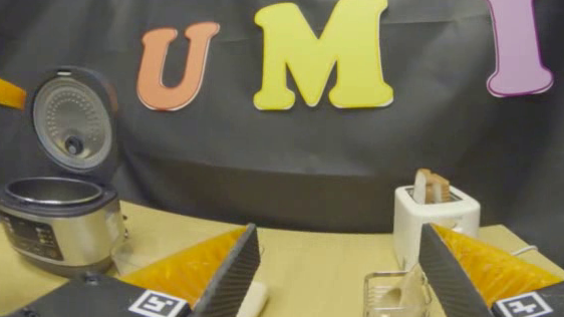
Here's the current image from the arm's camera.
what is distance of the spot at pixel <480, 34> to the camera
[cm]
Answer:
54.4 cm.
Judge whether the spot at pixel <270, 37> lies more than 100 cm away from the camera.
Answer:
no
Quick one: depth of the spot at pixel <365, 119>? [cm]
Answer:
It's roughly 70.1 cm from the lens.
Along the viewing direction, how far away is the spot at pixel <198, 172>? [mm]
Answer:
Roughly 926 mm from the viewpoint.
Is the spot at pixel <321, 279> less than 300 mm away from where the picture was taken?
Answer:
no
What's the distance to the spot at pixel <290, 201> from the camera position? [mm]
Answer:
The depth is 822 mm.
